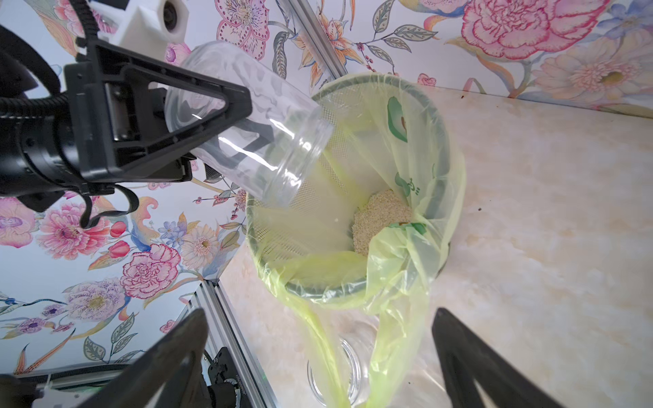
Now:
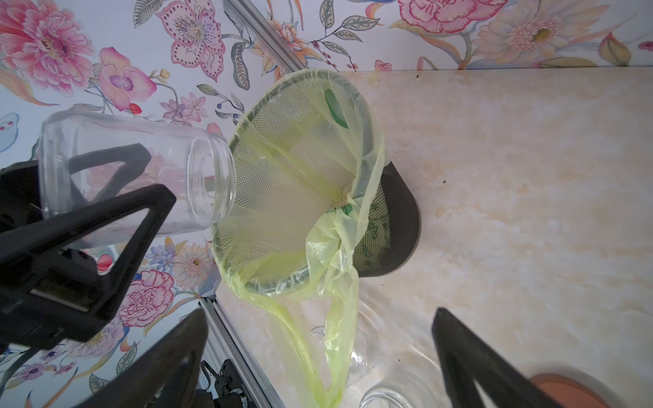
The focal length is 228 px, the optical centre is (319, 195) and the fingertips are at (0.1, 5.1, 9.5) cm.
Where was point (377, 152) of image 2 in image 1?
[460, 175]
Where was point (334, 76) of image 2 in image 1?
[407, 85]
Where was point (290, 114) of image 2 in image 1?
[341, 114]
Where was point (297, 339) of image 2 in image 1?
[326, 349]
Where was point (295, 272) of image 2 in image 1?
[348, 283]
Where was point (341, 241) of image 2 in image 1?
[411, 262]
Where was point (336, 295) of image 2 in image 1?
[391, 316]
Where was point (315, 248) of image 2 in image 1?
[378, 263]
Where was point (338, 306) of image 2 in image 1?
[389, 326]
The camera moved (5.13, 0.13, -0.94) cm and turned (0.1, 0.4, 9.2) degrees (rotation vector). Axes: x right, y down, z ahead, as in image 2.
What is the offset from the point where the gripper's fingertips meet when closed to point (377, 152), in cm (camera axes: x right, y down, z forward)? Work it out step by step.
Same point in image 1: (460, 175)
Lens distortion: small
Without the rotation = (460, 175) rotated by (-0.1, -0.4, -9.2) degrees = (453, 153)
Shift in x = 453 - 377 = 76 px
Pixels from centre = 453 - 319 = 134 px
Depth = (focal length * move right - pixels from centre * move ahead) / shift = (228 * 5.13 - 134 * (-0.94)) / 76 = (1169.64 - (-125.96)) / 76 = 1295.6 / 76 = 17.0 cm
Right of the camera: about 4.4 cm
Down from the camera: about -3.0 cm
From the fingertips = (right, down, depth) - fingertips = (4.4, -3.0, 17.0) - (0.1, 5.1, 9.5) = (4.3, -8.1, 7.5) cm
Would the fingertips close on that exact spot? no
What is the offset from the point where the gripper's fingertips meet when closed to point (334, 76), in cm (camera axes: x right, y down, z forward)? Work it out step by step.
Same point in image 1: (407, 85)
Lens distortion: small
Without the rotation = (407, 85) rotated by (-0.1, -0.4, -9.2) degrees = (387, 73)
Shift in x = 387 - 334 = 53 px
Pixels from centre = 387 - 319 = 68 px
Depth = (focal length * move right - pixels from centre * move ahead) / shift = (228 * 5.13 - 68 * (-0.94)) / 53 = (1169.64 - (-63.92)) / 53 = 1233.56 / 53 = 23.3 cm
Right of the camera: about 1.6 cm
Down from the camera: about -11.3 cm
From the fingertips = (right, down, depth) - fingertips = (1.6, -11.3, 23.3) - (0.1, 5.1, 9.5) = (1.5, -16.4, 13.8) cm
Would the fingertips close on that exact spot? no
